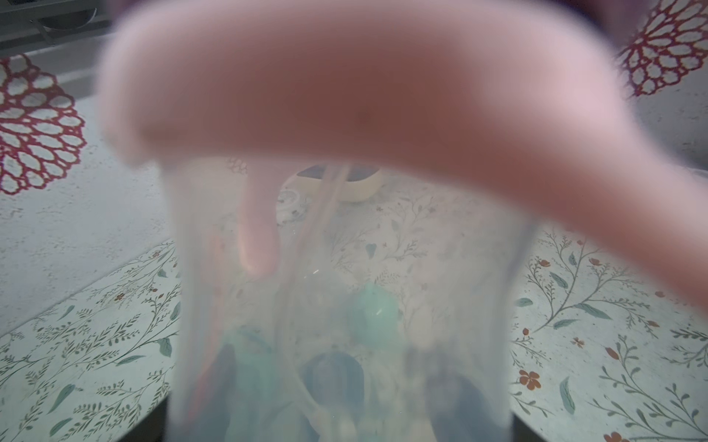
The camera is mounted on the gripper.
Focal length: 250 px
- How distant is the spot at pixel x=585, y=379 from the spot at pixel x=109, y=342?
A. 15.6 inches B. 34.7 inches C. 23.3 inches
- C.
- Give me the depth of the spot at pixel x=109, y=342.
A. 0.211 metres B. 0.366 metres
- B.
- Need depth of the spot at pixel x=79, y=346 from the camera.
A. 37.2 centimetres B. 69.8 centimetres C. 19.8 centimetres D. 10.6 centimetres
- A.
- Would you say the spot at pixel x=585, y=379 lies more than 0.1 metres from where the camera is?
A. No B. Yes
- B.
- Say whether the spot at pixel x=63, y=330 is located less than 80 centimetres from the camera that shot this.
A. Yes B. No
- A.
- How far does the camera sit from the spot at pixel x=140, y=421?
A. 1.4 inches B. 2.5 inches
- B.
